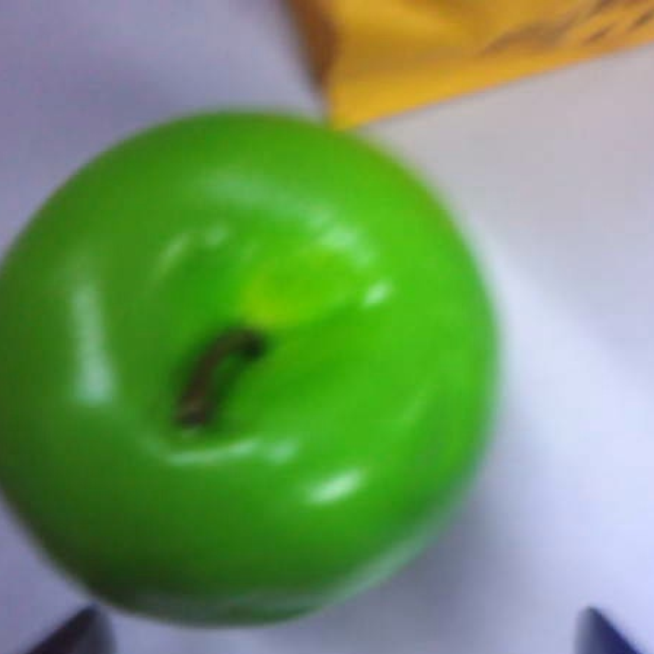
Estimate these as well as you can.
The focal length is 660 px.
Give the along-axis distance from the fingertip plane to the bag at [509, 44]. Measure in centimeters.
roughly 10 cm
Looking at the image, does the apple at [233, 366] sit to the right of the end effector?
no
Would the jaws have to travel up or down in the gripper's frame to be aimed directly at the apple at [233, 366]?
up
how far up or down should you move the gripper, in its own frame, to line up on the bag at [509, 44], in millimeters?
67 mm up
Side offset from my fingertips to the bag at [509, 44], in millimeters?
32 mm right
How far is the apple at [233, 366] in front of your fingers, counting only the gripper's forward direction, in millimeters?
roughly 13 mm
